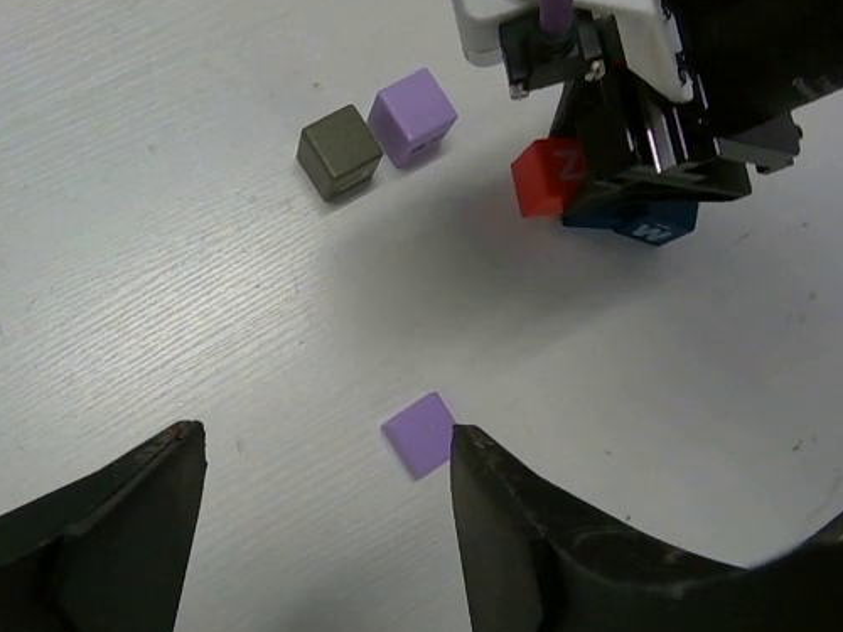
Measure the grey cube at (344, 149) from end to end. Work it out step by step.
Actual size ≈ 3.6 cm
Endpoints: (307, 172), (372, 133)
Size in the image = sqrt((372 - 307)^2 + (172 - 133)^2) = 76 px
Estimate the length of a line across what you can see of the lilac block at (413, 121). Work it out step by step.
Actual size ≈ 3.5 cm
Endpoints: (390, 86), (430, 147)
Size in the image = sqrt((430 - 390)^2 + (147 - 86)^2) = 73 px
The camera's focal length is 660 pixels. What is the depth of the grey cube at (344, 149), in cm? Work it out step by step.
Depth = focal length * actual size / size in the image = 660 * 3.6 / 76 = 31.3 cm
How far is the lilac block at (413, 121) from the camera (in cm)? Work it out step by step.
Depth = focal length * actual size / size in the image = 660 * 3.5 / 73 = 31.6 cm
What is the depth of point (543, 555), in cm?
7.7
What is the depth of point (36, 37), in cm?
32.0
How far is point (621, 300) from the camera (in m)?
0.354
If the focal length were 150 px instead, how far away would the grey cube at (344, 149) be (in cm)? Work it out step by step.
Depth = focal length * actual size / size in the image = 150 * 3.6 / 76 = 7.1 cm
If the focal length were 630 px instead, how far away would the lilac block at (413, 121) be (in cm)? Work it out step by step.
Depth = focal length * actual size / size in the image = 630 * 3.5 / 73 = 30.2 cm
